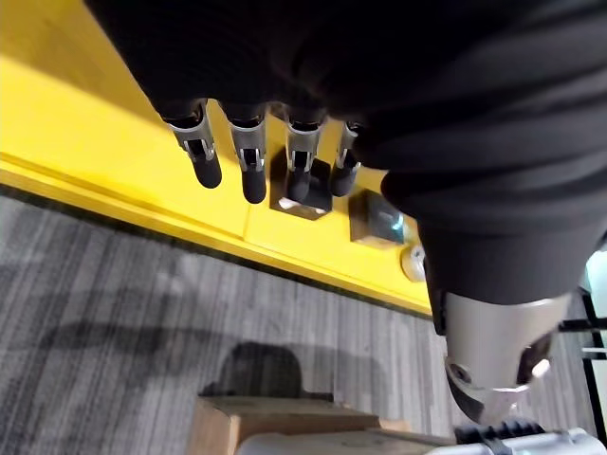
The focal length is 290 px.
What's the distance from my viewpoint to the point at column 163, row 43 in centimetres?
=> approx. 6.8 cm
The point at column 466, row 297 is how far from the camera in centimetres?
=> approx. 7.0 cm
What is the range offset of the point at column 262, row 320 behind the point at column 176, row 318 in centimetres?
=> approx. 9.6 cm
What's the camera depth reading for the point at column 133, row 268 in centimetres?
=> approx. 54.4 cm
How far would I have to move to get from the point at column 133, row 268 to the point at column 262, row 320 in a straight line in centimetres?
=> approx. 28.3 cm
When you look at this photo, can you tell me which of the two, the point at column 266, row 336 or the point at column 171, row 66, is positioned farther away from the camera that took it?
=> the point at column 266, row 336
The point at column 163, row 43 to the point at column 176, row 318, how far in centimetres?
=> approx. 57.8 cm
